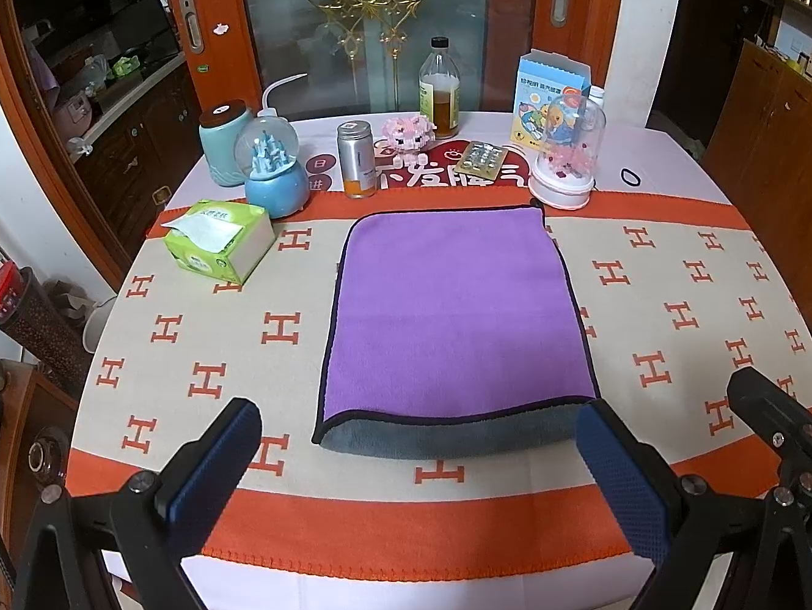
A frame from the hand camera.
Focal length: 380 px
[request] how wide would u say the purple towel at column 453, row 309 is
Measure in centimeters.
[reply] 29.6 centimeters
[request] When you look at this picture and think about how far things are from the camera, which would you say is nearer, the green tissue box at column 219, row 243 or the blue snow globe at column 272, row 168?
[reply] the green tissue box
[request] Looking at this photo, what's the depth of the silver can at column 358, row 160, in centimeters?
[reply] 51.7 centimeters
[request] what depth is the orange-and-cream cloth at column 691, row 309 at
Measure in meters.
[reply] 0.426 meters
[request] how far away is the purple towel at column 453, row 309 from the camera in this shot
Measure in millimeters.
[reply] 430 millimeters
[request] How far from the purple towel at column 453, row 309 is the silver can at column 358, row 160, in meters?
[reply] 0.261 meters
